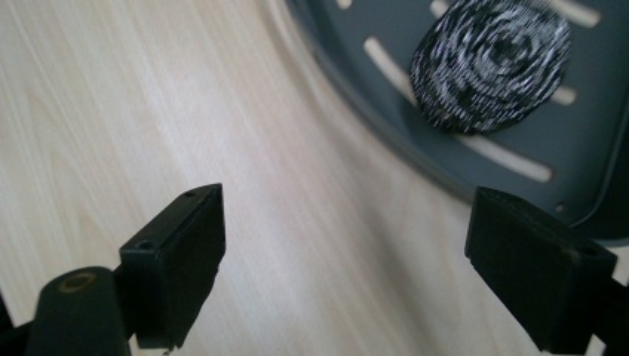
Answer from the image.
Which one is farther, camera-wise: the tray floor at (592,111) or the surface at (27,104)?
surface at (27,104)
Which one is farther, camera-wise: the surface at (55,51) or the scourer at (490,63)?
surface at (55,51)
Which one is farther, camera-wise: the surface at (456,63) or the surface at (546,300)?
surface at (456,63)
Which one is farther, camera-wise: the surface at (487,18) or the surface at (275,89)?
surface at (275,89)
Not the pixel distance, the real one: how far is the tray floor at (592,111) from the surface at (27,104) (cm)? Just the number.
32.1
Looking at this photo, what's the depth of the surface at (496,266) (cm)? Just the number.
8.0
